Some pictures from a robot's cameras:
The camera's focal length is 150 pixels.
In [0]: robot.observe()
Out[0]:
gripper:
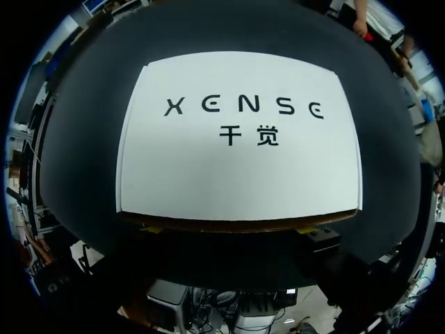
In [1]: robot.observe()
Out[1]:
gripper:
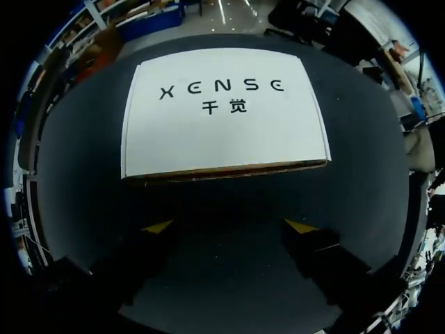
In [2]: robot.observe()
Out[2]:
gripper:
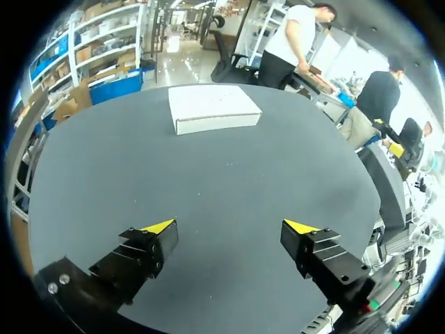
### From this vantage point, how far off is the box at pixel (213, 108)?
0.305m

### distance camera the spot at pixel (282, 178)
0.288m

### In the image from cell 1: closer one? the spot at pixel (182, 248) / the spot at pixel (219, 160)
the spot at pixel (219, 160)

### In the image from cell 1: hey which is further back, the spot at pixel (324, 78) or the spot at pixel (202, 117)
the spot at pixel (324, 78)

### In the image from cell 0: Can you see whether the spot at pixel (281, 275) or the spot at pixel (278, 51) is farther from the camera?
the spot at pixel (278, 51)

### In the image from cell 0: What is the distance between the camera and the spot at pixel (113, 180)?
0.134m

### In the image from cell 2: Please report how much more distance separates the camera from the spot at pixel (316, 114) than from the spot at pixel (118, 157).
0.321m

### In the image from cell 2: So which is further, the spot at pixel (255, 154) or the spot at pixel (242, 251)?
the spot at pixel (255, 154)

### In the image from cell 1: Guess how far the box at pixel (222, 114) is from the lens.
0.129m

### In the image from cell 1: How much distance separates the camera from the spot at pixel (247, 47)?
0.178m

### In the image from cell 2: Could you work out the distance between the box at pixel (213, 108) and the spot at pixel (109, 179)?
0.259m

